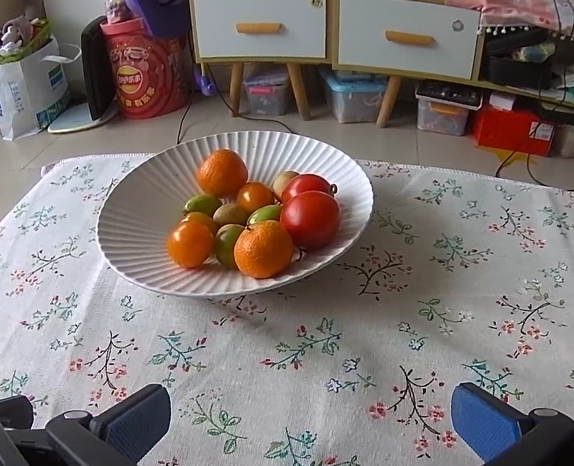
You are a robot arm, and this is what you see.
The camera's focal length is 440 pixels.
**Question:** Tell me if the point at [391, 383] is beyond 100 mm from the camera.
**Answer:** yes

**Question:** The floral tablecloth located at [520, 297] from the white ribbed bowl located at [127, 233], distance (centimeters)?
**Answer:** Close to 30 cm.

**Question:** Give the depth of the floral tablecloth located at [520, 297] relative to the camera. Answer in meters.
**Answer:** Looks like 0.29 m.

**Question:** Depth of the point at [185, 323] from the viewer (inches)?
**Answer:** Estimated at 11 in.

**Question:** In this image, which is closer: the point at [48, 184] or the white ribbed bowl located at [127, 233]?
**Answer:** The white ribbed bowl located at [127, 233], by the look of it.

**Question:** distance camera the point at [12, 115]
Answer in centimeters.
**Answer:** That's 133 cm.

